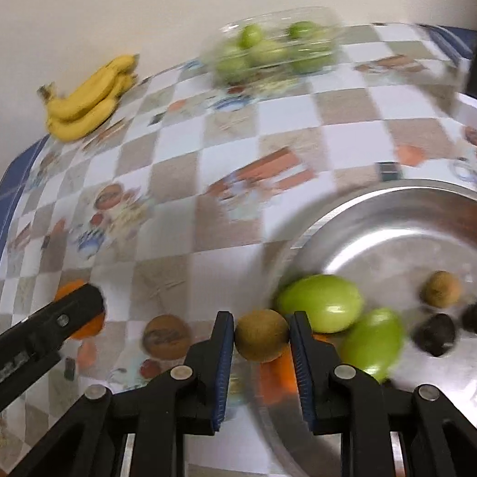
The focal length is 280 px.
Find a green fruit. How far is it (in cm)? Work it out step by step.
Pixel: (332, 301)
Endpoints: (291, 284), (355, 319)
Size in pixels = sqrt((355 - 291)^2 + (319 - 284)^2) = 73 px
Real size: about 4.8 cm
Distance = focal length * real size / size in pixels = 280 * 4.8 / 73 = 18.4 cm
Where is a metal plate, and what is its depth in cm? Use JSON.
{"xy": [386, 237], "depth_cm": 20.1}
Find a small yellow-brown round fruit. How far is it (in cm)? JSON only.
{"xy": [260, 334], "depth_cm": 11.9}
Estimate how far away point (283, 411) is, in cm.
16.1
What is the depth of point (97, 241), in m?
0.296
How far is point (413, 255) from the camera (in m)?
0.192
